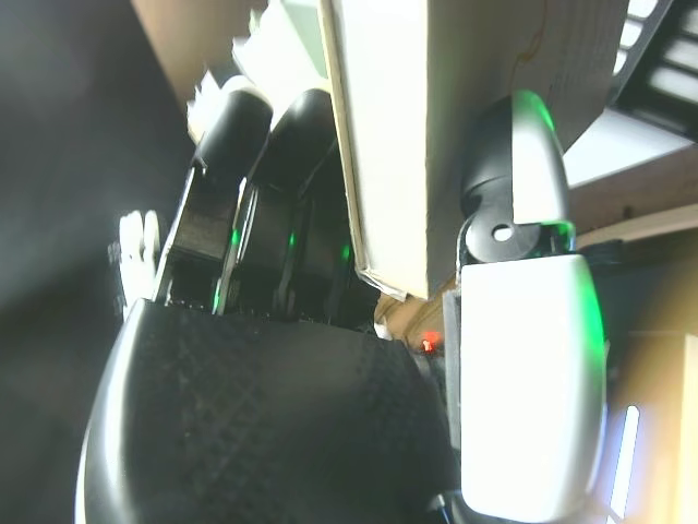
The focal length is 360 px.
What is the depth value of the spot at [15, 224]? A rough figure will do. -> The range from the camera to the spot at [15, 224] is 0.62 meters.
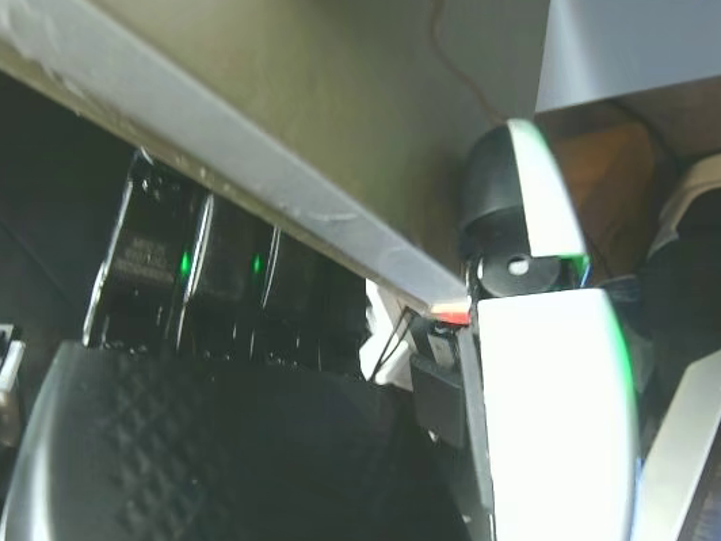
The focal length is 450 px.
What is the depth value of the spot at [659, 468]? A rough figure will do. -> The range from the camera to the spot at [659, 468] is 0.58 meters.
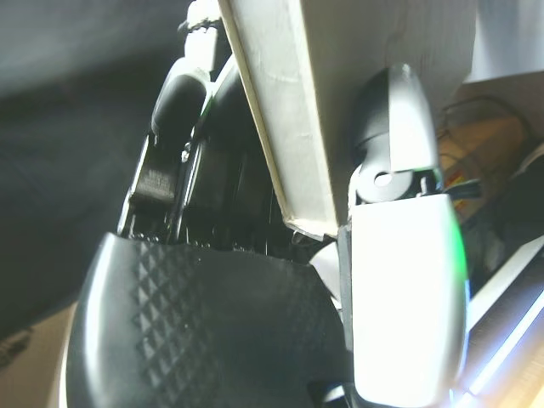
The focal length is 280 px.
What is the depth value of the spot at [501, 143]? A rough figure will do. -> The range from the camera to the spot at [501, 143] is 0.81 meters.
